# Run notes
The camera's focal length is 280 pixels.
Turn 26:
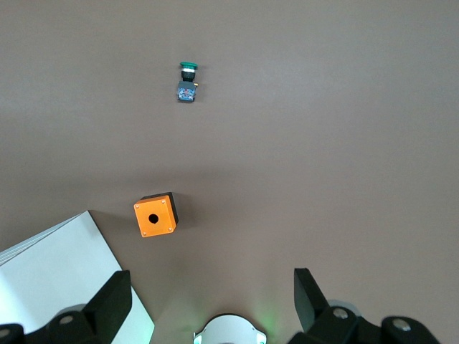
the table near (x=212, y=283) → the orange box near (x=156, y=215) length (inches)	9.2
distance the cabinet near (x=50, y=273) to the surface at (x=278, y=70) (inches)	22.9
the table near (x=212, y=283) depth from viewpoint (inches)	27.5
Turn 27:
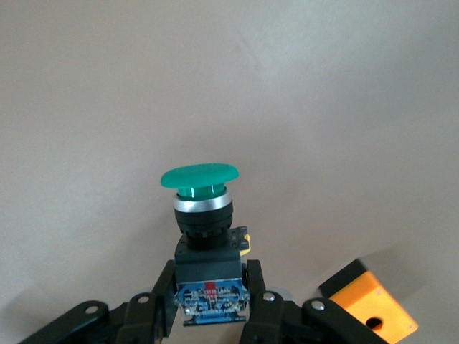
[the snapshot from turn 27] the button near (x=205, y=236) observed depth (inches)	5.4
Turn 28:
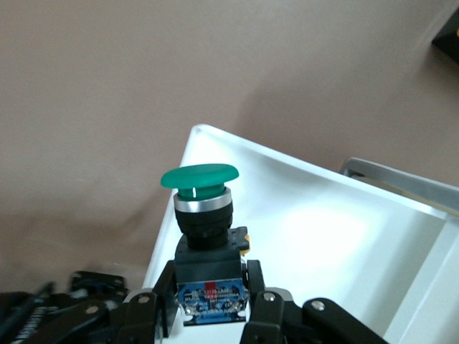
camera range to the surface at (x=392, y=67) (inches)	11.0
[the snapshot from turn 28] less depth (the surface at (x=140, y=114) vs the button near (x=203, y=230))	button near (x=203, y=230)
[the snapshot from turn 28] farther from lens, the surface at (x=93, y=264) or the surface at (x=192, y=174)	surface at (x=93, y=264)
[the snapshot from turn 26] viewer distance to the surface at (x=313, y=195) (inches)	25.5
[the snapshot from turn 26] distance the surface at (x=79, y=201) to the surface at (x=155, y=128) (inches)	10.2
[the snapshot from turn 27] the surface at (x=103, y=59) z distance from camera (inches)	13.0
